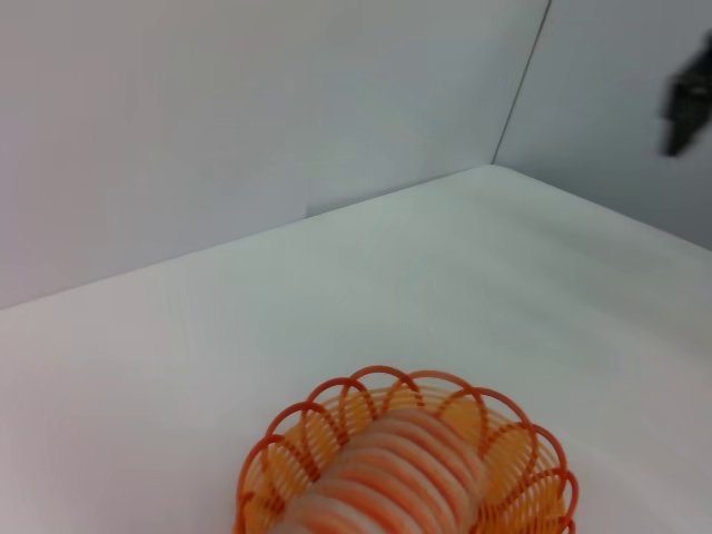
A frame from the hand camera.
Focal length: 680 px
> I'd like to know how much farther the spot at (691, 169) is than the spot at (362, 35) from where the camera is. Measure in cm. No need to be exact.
23 cm.
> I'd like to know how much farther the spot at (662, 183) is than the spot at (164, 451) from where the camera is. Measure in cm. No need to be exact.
46 cm.
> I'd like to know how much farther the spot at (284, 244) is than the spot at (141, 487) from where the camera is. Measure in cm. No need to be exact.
25 cm.
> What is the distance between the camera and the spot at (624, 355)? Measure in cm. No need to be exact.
52 cm.
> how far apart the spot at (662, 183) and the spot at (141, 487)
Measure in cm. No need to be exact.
71 cm.
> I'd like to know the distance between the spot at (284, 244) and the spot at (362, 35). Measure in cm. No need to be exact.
18 cm.
